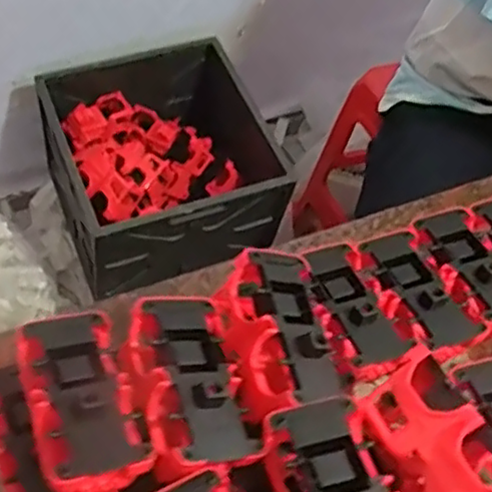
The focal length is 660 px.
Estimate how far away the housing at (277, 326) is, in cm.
60.7
